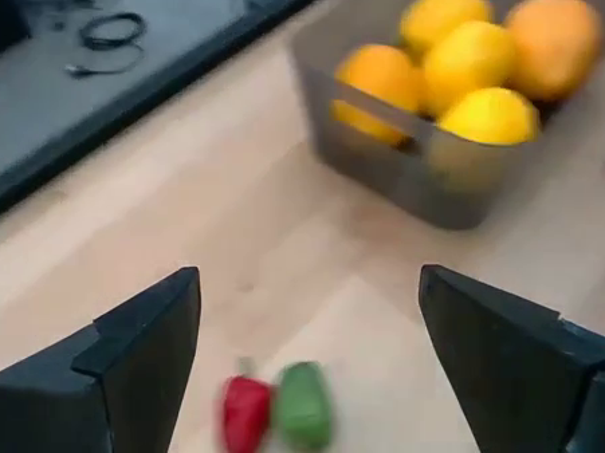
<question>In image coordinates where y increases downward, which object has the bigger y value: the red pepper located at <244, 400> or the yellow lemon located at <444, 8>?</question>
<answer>The red pepper</answer>
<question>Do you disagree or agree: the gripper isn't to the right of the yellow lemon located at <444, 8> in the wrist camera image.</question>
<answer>Agree</answer>
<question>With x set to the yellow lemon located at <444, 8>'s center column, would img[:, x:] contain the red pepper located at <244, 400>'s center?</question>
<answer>No</answer>
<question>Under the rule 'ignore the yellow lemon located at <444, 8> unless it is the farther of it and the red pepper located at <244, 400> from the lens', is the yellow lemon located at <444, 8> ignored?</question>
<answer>No</answer>
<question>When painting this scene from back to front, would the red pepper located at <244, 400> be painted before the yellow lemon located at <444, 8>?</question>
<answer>No</answer>
